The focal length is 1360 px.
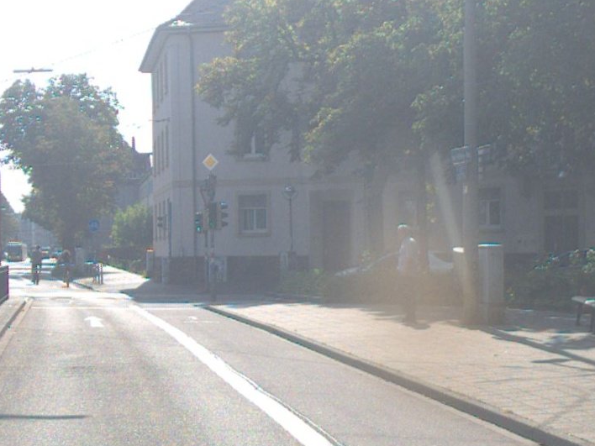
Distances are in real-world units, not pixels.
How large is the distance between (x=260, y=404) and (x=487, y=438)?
115 inches

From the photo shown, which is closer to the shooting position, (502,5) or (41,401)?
(41,401)

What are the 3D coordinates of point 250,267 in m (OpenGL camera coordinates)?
(-1.99, -1.80, -57.07)

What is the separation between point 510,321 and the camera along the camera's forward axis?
23.5 meters

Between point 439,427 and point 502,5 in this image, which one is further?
point 502,5

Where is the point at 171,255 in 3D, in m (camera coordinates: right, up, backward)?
(-5.31, -1.32, -57.08)

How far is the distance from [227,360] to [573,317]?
7.56 metres

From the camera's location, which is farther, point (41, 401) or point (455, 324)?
point (455, 324)

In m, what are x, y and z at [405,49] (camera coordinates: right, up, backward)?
(2.54, 3.90, -32.26)

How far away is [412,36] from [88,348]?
14161mm

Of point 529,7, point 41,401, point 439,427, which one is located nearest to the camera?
point 439,427

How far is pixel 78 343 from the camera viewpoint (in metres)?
21.7

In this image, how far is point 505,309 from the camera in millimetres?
26697

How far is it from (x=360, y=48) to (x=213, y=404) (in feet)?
83.6

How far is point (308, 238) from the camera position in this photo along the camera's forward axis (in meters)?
55.8

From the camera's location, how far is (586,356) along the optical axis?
1660 cm

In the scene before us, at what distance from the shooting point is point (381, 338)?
2152 cm

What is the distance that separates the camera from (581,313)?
2472 centimetres

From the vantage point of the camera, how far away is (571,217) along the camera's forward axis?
169 ft

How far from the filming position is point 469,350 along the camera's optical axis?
18425 mm

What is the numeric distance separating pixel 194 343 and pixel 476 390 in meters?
8.82

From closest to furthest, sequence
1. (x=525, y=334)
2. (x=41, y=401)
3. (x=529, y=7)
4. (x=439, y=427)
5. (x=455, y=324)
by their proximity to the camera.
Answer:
(x=439, y=427) < (x=41, y=401) < (x=525, y=334) < (x=455, y=324) < (x=529, y=7)

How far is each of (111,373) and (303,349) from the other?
16.4 ft
